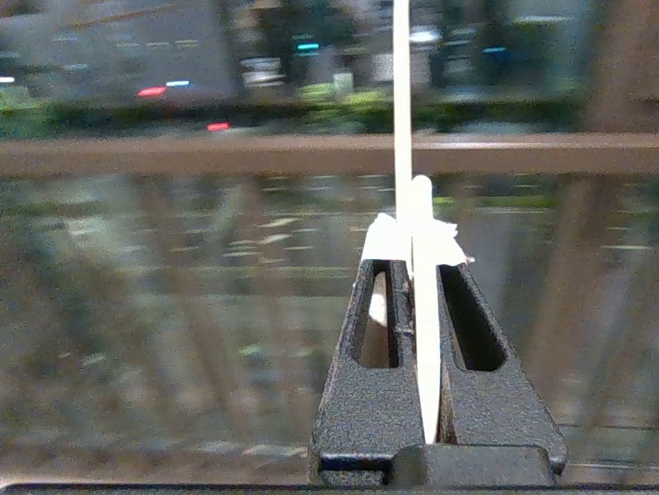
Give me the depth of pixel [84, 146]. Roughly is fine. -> 48 centimeters
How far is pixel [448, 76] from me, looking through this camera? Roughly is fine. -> 42 centimeters
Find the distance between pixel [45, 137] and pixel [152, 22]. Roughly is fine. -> 21 centimeters
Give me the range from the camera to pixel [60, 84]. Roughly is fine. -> 50 centimeters
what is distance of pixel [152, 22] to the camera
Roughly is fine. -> 44 centimeters
